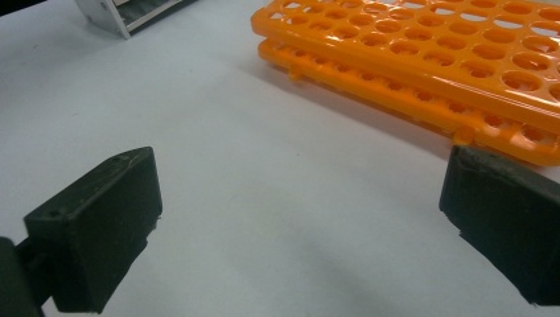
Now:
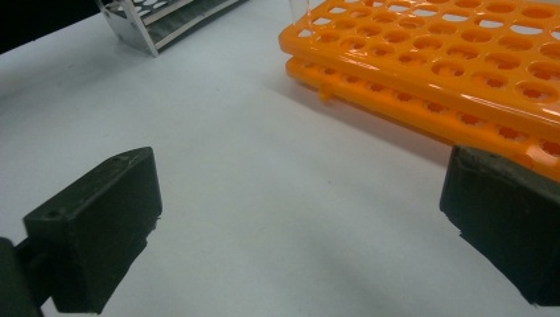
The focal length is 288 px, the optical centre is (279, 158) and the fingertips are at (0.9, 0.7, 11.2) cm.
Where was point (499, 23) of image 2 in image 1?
[483, 17]
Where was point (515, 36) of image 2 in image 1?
[498, 29]
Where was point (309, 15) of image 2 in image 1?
[280, 1]
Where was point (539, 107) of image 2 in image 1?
[529, 96]
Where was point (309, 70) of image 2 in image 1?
[281, 52]
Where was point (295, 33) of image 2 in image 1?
[267, 16]
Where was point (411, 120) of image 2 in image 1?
[378, 99]
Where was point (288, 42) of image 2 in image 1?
[262, 25]
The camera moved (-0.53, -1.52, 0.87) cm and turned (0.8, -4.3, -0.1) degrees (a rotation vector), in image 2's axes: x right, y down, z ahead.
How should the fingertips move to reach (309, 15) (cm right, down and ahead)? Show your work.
In image 1: (280, 1)
Lens distortion: small, but the point shifts too little to triangulate reliably
Depth ≈ 22.5 cm
Right of the camera = (x − centre x) × depth / focal length = (309 − 279) × 22.5 / 288 = 2.3 cm
Down from the camera = (y − centre y) × depth / focal length = (15 − 158) × 22.5 / 288 = -11.2 cm
Offset = (right, down, depth) − fingertips = (2.3, -11.2, 22.5) − (0.9, 0.7, 11.2) = (1.4, -11.9, 11.3) cm
Between the fingers? no
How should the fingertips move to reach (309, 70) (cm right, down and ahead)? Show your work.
In image 1: (281, 52)
Lens distortion: small
Without the rotation = (281, 52) rotated by (-0.8, 4.3, 0.1) degrees = (303, 56)
Shift in y = 56 − 70 = -14 px
Pixels from centre = 56 − 158 = -102 px
Depth = (focal length × move down − pixels from centre × move ahead) / shift = (288 × (-1.52) − (-102) × 0.87) / (-14) = (-437.76 − (-88.74)) / (-14) = -349.02 / (-14) = 24.9 cm
Right of the camera = (x − centre x) × depth / focal length = (309 − 279) × 24.9 / 288 = 2.6 cm
Down from the camera = (y − centre y) × depth / focal length = (70 − 158) × 24.9 / 288 = -7.6 cm
Offset = (right, down, depth) − fingertips = (2.6, -7.6, 24.9) − (0.9, 0.7, 11.2) = (1.7, -8.3, 13.7) cm
Between the fingers? no
